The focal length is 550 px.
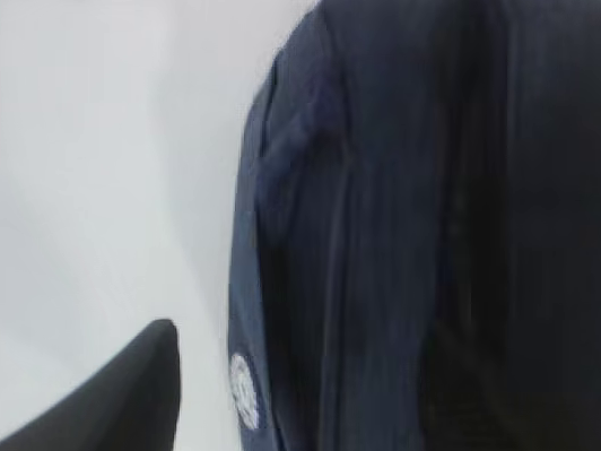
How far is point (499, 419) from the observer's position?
0.080 meters

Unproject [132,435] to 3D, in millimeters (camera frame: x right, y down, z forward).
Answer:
(-26, 33, 88)

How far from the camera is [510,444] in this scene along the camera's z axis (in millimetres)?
75

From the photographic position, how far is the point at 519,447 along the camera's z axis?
0.241ft

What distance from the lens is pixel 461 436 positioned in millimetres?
94

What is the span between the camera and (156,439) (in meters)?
0.101

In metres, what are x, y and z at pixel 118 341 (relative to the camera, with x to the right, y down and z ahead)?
(-0.103, 0.066, 0.315)

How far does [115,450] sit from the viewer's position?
8.1 cm

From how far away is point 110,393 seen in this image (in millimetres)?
87

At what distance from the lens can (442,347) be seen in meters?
0.103

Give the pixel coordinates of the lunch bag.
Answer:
(437, 242)
